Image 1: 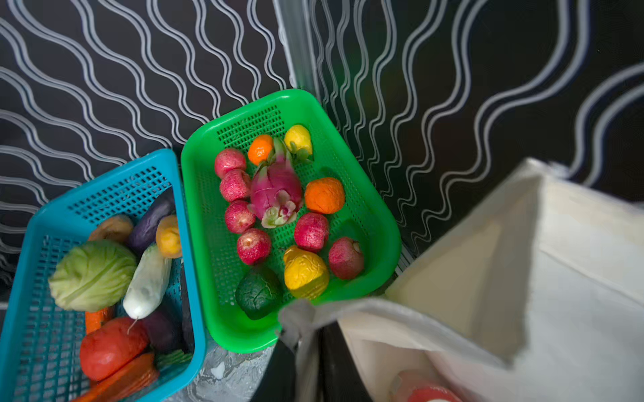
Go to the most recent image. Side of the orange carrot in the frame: left.
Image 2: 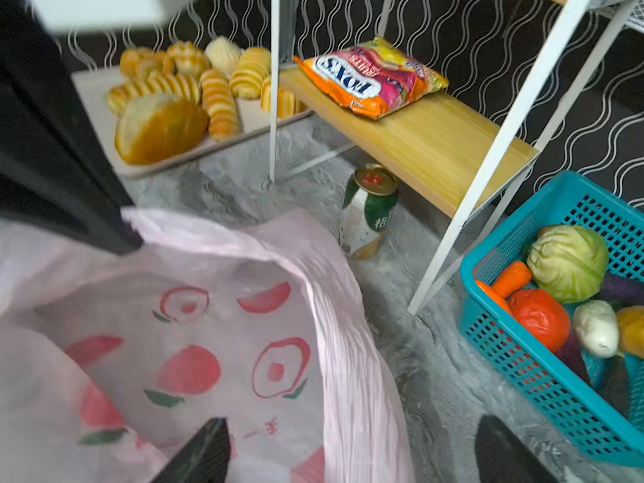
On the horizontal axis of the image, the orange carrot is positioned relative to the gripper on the right.
